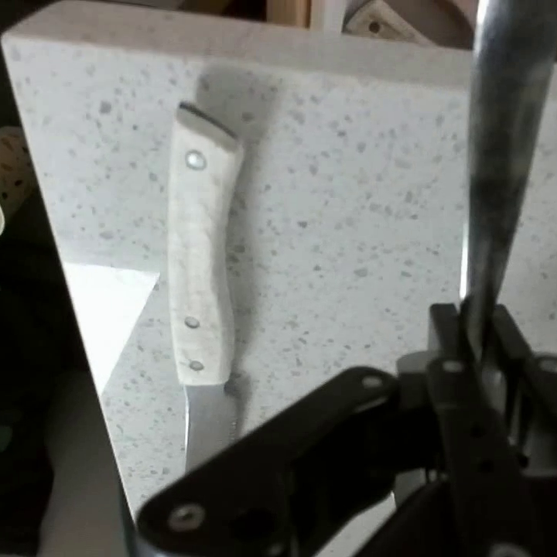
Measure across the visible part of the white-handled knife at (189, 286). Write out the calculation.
Actual span: about 2.1 cm
Endpoints: (167, 286), (229, 288)
Span in the image = sqrt((229 - 167)^2 + (288 - 286)^2) = 62 px
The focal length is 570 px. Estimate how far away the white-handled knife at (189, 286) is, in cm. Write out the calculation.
Distance from the camera = focal length * actual span / span in the image = 570 * 2.1 / 62 = 19.3 cm
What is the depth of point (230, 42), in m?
0.17
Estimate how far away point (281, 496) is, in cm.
9.0
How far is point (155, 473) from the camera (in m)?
0.30
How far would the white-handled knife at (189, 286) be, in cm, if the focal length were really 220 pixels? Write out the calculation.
Distance from the camera = focal length * actual span / span in the image = 220 * 2.1 / 62 = 7.5 cm
